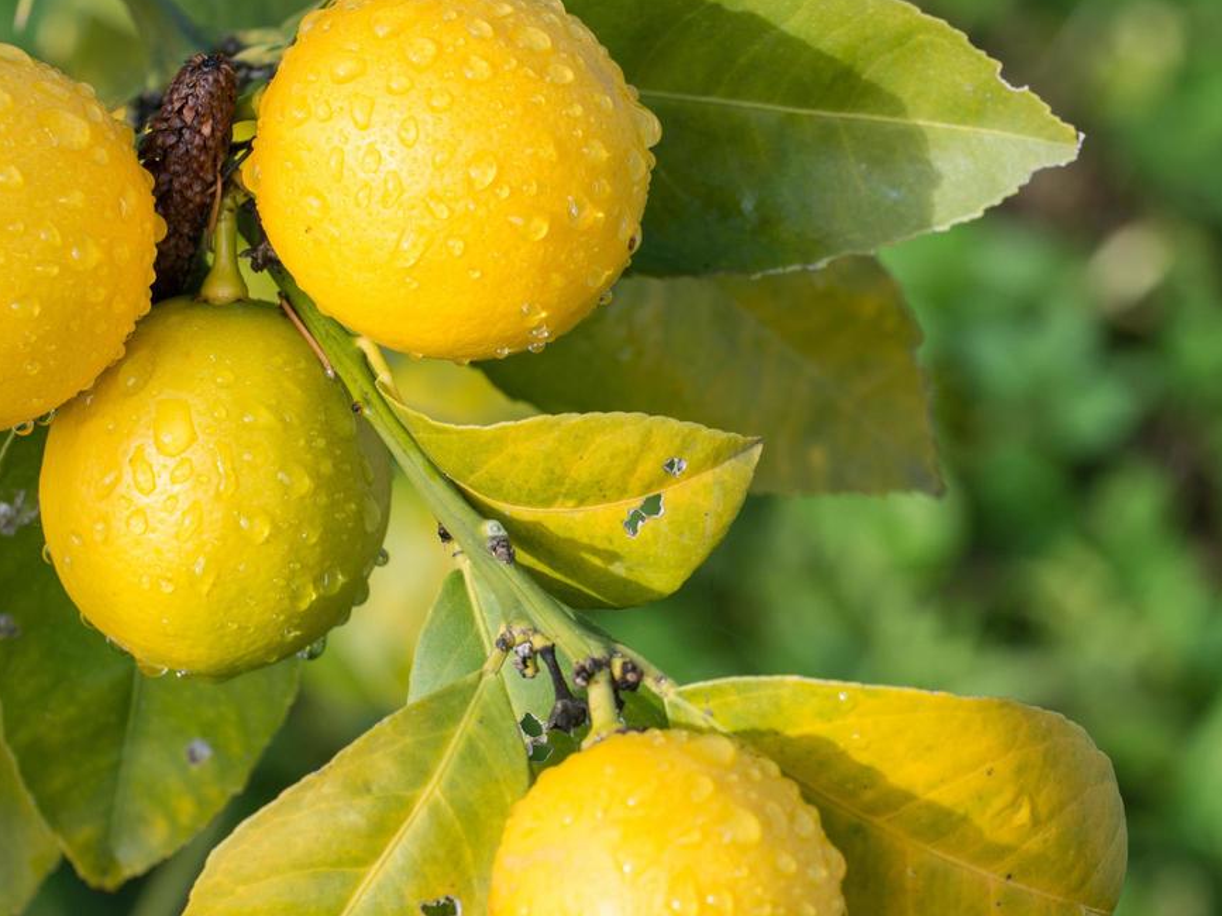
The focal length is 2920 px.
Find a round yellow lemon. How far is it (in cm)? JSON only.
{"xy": [453, 165], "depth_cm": 41.5}
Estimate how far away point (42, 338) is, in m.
0.414
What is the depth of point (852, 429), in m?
0.554
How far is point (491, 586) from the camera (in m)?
0.448
